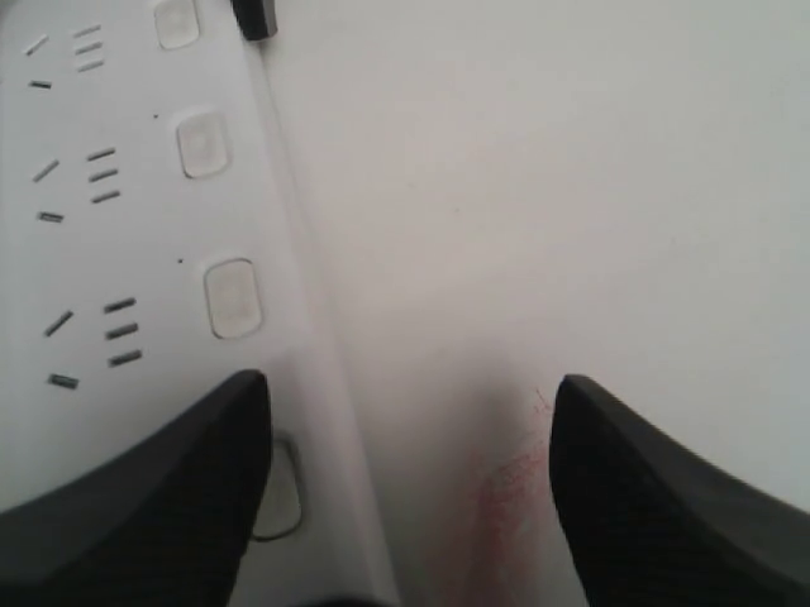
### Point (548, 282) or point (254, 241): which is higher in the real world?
point (254, 241)

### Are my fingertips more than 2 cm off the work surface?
yes

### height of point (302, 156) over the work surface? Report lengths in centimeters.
0.0 cm

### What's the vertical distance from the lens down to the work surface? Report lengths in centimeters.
15.7 cm

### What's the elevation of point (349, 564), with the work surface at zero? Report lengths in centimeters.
2.7 cm

